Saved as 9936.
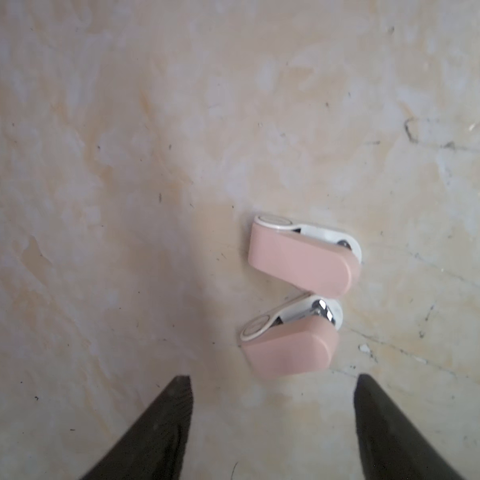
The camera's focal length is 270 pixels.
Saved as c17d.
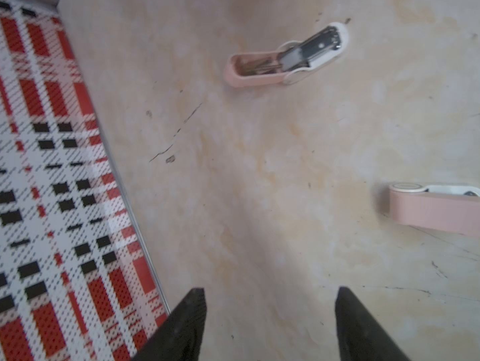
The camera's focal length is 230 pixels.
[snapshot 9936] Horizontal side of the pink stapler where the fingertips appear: left
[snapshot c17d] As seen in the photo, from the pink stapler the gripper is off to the left.
